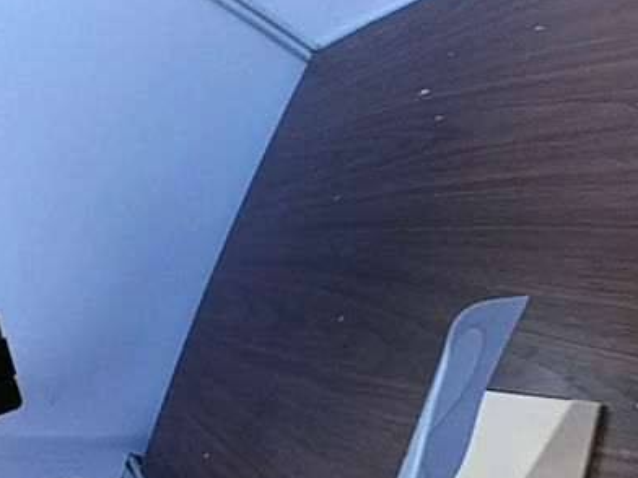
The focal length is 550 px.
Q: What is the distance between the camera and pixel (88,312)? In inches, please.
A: 29.7
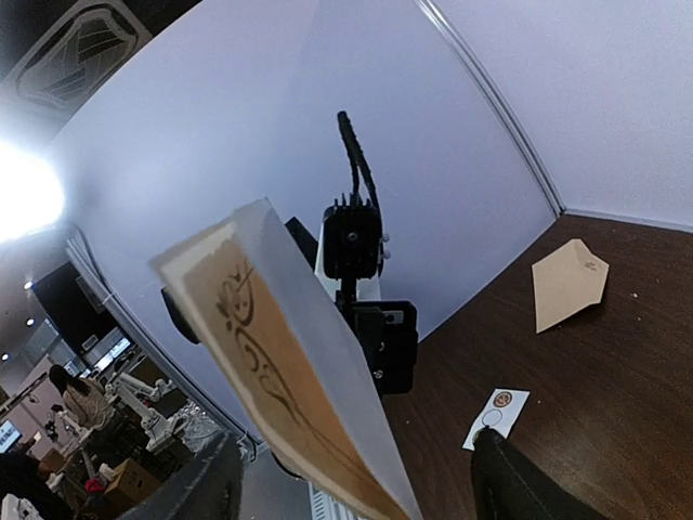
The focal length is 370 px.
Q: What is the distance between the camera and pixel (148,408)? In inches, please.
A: 47.8
